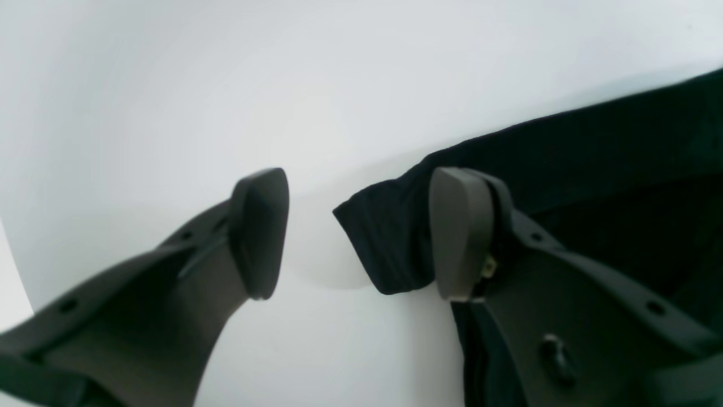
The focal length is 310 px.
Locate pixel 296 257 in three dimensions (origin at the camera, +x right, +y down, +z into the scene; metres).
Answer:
(-0.050, 0.036, 0.216)

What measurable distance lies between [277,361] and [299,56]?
0.710 ft

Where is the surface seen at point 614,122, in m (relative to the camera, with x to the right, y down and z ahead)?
(0.146, -0.050, 0.179)

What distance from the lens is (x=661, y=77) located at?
0.571 feet

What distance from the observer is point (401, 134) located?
7.71 inches

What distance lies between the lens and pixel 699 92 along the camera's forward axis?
170 millimetres

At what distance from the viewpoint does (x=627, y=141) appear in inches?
7.09

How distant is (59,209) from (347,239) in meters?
0.225

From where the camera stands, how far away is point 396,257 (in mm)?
201

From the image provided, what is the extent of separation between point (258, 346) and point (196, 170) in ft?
0.447

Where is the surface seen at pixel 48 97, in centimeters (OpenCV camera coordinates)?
(-23.2, -7.9, 21.8)

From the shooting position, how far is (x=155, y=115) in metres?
0.212

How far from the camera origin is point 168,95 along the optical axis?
0.209 m

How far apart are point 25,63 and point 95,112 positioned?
0.065 m

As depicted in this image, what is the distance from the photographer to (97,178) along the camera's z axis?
0.735 ft

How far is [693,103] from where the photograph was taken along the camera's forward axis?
0.171 meters

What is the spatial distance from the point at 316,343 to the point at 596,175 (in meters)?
0.216

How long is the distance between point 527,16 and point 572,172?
0.313 ft
